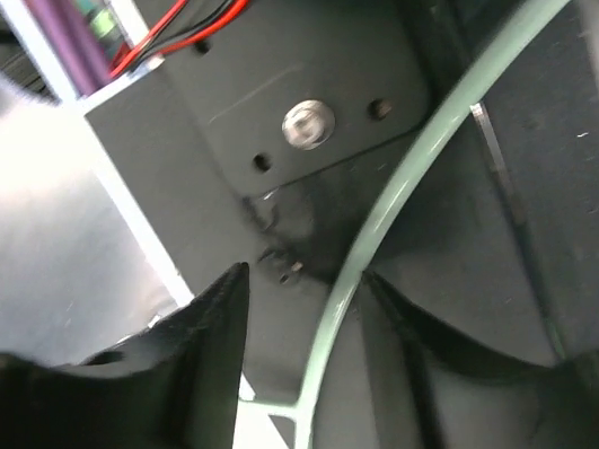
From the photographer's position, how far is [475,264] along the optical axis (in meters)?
0.150

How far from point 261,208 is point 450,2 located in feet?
0.286

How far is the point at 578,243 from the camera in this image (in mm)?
142

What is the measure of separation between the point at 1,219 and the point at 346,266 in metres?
0.147

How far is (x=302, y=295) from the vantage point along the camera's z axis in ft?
0.547

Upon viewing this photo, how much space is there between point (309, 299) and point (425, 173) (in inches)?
2.49

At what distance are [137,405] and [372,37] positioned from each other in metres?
0.110

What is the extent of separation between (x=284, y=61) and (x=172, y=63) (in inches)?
1.45

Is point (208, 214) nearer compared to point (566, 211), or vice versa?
point (566, 211)

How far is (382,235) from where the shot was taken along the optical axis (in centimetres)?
14.5

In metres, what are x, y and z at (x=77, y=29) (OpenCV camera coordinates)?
(-0.075, -0.066, 0.149)

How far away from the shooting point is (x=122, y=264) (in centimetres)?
18.1

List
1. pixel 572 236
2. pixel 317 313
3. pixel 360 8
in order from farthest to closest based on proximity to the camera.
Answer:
1. pixel 317 313
2. pixel 572 236
3. pixel 360 8

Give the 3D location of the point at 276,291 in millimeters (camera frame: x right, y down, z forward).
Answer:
(-9, 25, 168)

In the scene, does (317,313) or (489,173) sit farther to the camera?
(317,313)

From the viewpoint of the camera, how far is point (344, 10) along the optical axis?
0.123 meters

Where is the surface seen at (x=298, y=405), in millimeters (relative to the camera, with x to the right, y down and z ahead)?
(0, 73, 179)

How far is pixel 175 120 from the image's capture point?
15.2 centimetres

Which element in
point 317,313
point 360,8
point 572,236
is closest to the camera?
point 360,8

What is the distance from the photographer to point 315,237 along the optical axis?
157 millimetres

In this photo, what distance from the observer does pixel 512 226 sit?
14.4 cm

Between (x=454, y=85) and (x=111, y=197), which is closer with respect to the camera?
(x=454, y=85)

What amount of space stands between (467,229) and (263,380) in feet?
0.341
